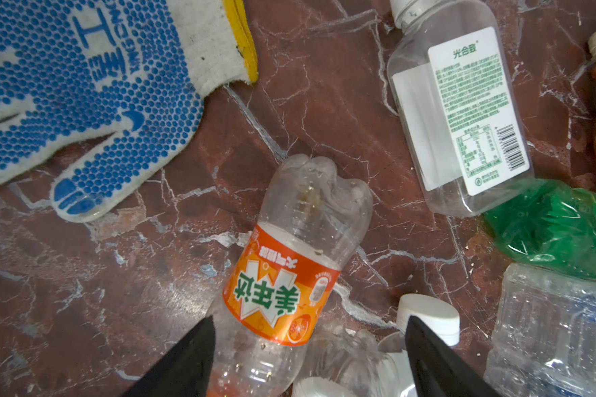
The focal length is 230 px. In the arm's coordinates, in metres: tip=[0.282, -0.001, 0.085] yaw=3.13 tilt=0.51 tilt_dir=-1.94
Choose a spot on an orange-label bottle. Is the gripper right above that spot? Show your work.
Orange-label bottle: pixel (280, 286)
Spot straight below the gripper: (296, 301)
Error right in the picture ≈ -0.009 m
Error up in the picture ≈ 0.009 m
Picture right, in the arm's axes = (cos(yaw), sin(yaw)) = (cos(3.13), sin(3.13)) = (-1.000, 0.012)
Picture up, in the arm's axes = (-sin(yaw), cos(yaw)) = (-0.012, -1.000)
Move = error right * picture right + error up * picture up = -0.009 * (-1.000, 0.012) + 0.009 * (-0.012, -1.000) = (0.009, -0.009) m
New position = tip + move = (0.282, -0.001) + (0.009, -0.009) = (0.291, -0.010) m
Distance to move = sqrt(0.009^2 + (-0.009)^2) = 0.013 m
Lined up (within 0.02 m)? 0.013 < 0.02, so yes
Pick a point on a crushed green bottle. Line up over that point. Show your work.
Crushed green bottle: pixel (559, 228)
Spot straight below the gripper: (296, 301)
Error right in the picture ≈ 0.179 m
Error up in the picture ≈ 0.034 m
Picture right, in the arm's axes = (cos(yaw), sin(yaw)) = (cos(3.13), sin(3.13)) = (-1.000, 0.012)
Picture up, in the arm's axes = (-sin(yaw), cos(yaw)) = (-0.012, -1.000)
Move = error right * picture right + error up * picture up = 0.179 * (-1.000, 0.012) + 0.034 * (-0.012, -1.000) = (-0.179, -0.032) m
New position = tip + move = (0.282, -0.001) + (-0.179, -0.032) = (0.103, -0.033) m
Distance to move = sqrt((-0.179)^2 + (-0.032)^2) = 0.182 m
Lined up before moving (within 0.02 m)? 0.182 >= 0.02, so no
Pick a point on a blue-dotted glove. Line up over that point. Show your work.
Blue-dotted glove: pixel (99, 68)
Spot straight below the gripper: (296, 301)
Error right in the picture ≈ -0.115 m
Error up in the picture ≈ 0.129 m
Picture right, in the arm's axes = (cos(yaw), sin(yaw)) = (cos(3.13), sin(3.13)) = (-1.000, 0.012)
Picture up, in the arm's axes = (-sin(yaw), cos(yaw)) = (-0.012, -1.000)
Move = error right * picture right + error up * picture up = -0.115 * (-1.000, 0.012) + 0.129 * (-0.012, -1.000) = (0.113, -0.130) m
New position = tip + move = (0.282, -0.001) + (0.113, -0.130) = (0.395, -0.131) m
Distance to move = sqrt(0.113^2 + (-0.130)^2) = 0.172 m
Lined up before moving (within 0.02 m)? 0.172 >= 0.02, so no
